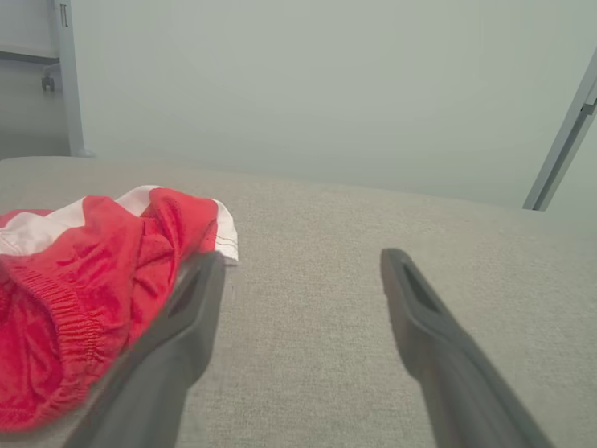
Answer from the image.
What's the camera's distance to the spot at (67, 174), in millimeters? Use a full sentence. The picture puts the spot at (67, 174) at a depth of 435 mm.
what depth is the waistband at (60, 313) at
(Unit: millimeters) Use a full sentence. Looking through the camera, the waistband at (60, 313) is about 207 mm away.
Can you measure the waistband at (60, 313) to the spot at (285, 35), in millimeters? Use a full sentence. As the crow flies, the waistband at (60, 313) to the spot at (285, 35) is 599 mm.
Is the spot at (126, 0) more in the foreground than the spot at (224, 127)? Yes.
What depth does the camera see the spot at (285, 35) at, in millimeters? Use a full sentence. The distance from the camera to the spot at (285, 35) is 668 mm.
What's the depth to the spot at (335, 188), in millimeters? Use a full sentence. The spot at (335, 188) appears at a camera distance of 496 mm.
